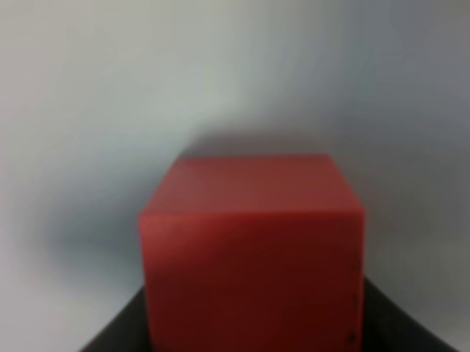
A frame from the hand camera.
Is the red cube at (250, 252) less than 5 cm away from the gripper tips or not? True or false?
True.
